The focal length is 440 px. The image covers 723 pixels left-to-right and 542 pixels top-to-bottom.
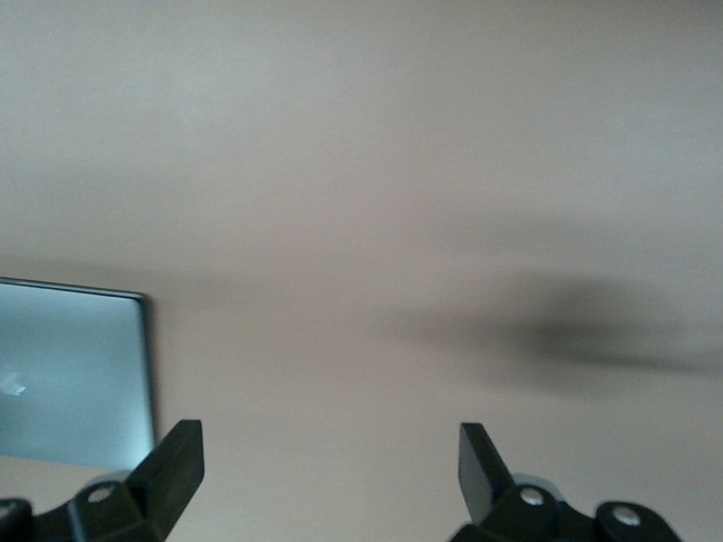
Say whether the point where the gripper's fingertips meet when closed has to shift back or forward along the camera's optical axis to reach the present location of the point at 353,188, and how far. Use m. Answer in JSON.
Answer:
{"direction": "forward", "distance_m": 0.224}

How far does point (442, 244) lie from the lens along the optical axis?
396mm

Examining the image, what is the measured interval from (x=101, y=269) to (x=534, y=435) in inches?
18.30

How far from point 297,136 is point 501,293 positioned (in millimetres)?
231

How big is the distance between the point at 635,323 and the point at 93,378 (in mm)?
541

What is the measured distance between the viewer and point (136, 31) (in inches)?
14.31

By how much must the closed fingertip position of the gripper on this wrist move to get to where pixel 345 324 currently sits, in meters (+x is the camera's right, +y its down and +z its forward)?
(-0.008, -0.010, 0.260)

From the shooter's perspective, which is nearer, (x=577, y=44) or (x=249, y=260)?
(x=577, y=44)

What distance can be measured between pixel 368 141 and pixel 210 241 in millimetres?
173

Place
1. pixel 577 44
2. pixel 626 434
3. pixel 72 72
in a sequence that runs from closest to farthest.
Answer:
pixel 577 44, pixel 72 72, pixel 626 434

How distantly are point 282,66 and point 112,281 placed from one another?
26.4cm

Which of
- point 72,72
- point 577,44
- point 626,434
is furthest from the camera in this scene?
point 626,434

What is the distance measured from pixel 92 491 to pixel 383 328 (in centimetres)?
32.9

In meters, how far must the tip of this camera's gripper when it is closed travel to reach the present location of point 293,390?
0.298

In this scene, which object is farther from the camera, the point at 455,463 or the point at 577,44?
the point at 455,463

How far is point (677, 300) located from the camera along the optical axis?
1.295 feet

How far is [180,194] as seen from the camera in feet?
1.312

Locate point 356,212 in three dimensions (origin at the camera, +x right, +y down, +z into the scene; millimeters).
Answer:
(-7, -54, 393)

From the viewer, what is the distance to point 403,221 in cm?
39.2

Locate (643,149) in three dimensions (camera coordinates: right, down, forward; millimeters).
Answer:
(233, -103, 361)

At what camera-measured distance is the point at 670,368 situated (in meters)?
0.413

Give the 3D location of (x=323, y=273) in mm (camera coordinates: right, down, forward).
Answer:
(-38, 1, 411)

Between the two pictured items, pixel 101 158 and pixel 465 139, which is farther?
pixel 101 158

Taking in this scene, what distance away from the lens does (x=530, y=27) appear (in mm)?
343

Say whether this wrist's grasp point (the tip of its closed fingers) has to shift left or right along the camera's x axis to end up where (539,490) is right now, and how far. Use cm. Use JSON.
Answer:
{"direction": "right", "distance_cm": 5.3}

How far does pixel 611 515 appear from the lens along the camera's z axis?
95 mm

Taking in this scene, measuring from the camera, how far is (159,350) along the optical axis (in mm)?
446
